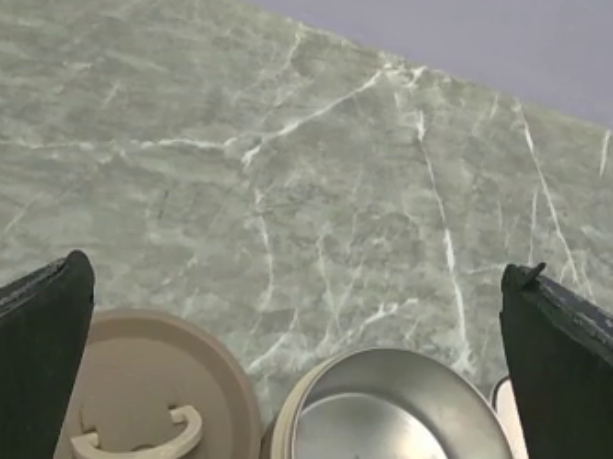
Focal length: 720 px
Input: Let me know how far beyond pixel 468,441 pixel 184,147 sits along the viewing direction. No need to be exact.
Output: 0.09 metres
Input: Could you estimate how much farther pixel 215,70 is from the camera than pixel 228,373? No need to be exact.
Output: 0.14 metres
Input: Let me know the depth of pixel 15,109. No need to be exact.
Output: 0.42 metres
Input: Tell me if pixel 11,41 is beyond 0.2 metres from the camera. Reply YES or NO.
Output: YES
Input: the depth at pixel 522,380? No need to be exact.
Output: 0.13 metres
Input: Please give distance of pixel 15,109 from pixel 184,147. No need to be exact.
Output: 0.10 metres
